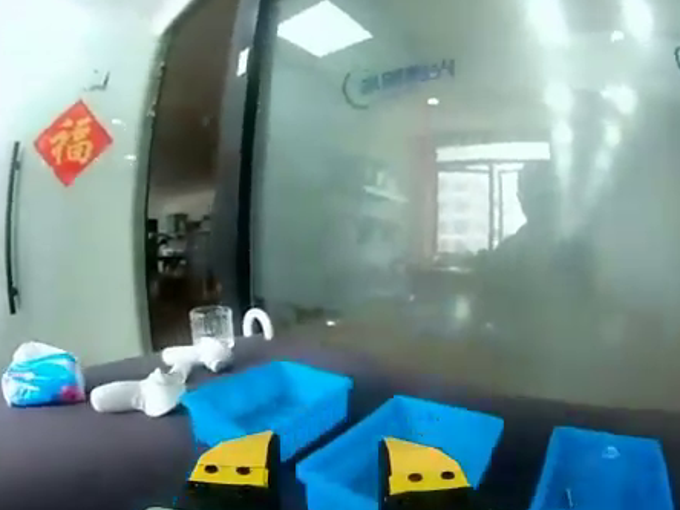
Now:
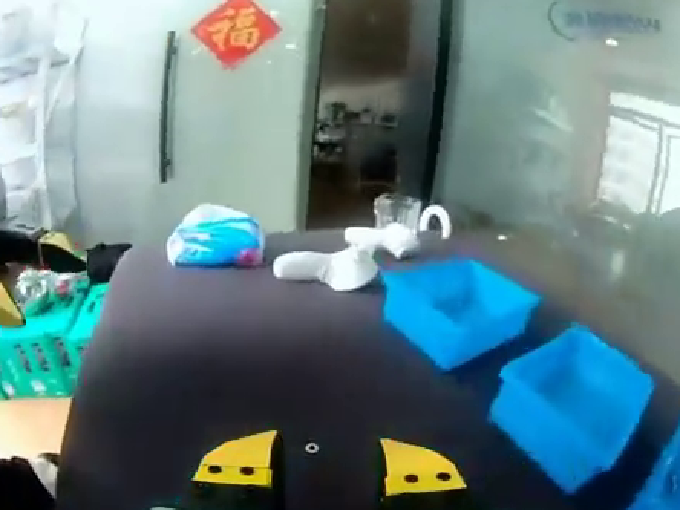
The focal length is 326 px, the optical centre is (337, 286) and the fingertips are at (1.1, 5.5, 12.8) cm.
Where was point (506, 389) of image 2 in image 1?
[310, 488]
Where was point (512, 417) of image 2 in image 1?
out of view
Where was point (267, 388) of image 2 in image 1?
out of view
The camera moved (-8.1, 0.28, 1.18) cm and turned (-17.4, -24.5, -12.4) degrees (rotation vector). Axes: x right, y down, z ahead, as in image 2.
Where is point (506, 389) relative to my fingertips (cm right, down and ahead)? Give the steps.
Same point in image 1: (310, 488)
Lens distortion: too large to triangulate
Estimated depth ≈ 22.2 cm
Right of the camera ≈ 13.2 cm
Down from the camera ≈ 8.1 cm
Offset = (right, down, depth) - fingertips = (13.2, 8.1, 22.2) - (1.1, 5.5, 12.8) = (12.1, 2.6, 9.4) cm
Would closing now pinch that exact spot? no
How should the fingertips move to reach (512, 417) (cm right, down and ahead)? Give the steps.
Same point in image 1: out of view, so can't triangulate
Estimated depth ≈ 21.7 cm
Right of the camera ≈ 13.9 cm
Down from the camera ≈ 10.4 cm
Offset = (right, down, depth) - fingertips = (13.9, 10.4, 21.7) - (1.1, 5.5, 12.8) = (12.8, 4.9, 8.9) cm
Would closing now pinch that exact spot? no
